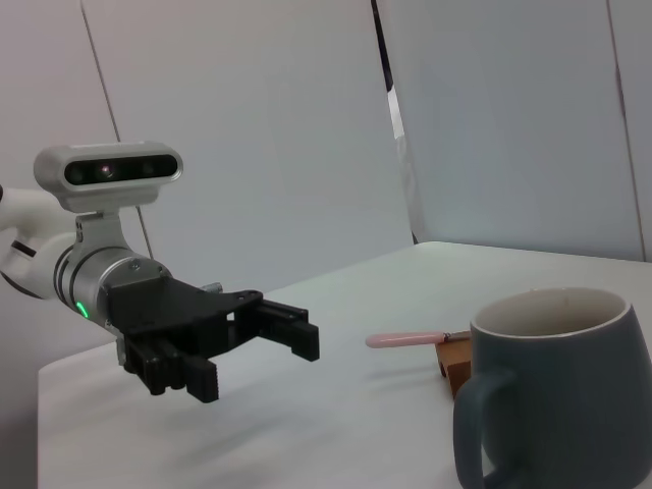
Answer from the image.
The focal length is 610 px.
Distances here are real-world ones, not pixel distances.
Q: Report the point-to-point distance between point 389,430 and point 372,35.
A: about 71.5 cm
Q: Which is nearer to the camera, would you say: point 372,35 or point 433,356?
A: point 433,356
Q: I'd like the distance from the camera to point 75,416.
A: about 58.3 cm
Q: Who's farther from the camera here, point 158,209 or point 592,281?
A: point 158,209
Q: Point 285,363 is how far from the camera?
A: about 60.1 cm
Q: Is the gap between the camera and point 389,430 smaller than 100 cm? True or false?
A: true
